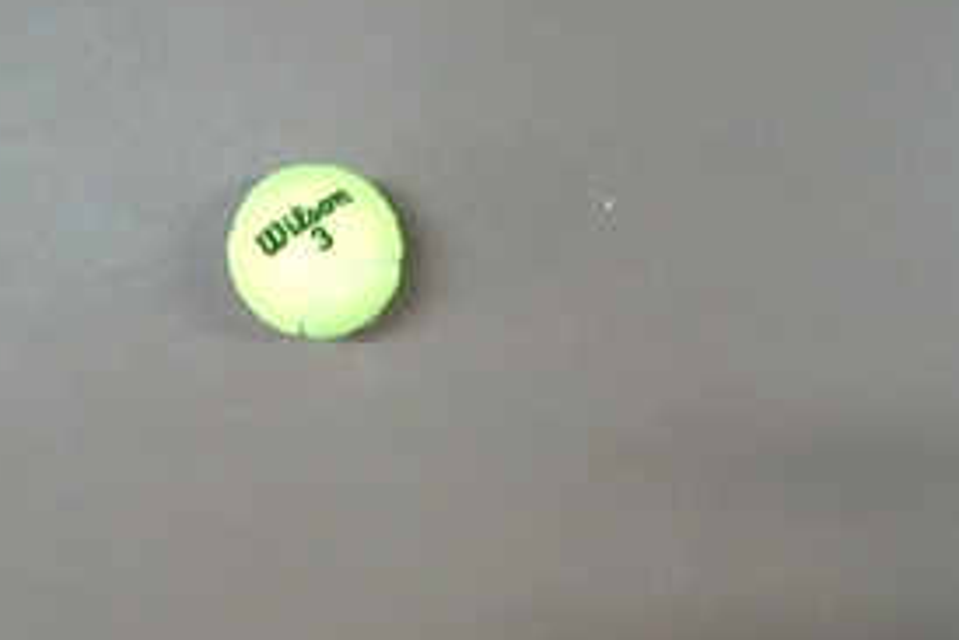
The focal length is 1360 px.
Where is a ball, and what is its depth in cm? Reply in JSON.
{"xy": [313, 236], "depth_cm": 51.8}
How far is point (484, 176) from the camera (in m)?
0.573
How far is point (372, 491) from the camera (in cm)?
59.4
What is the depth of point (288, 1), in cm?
56.3
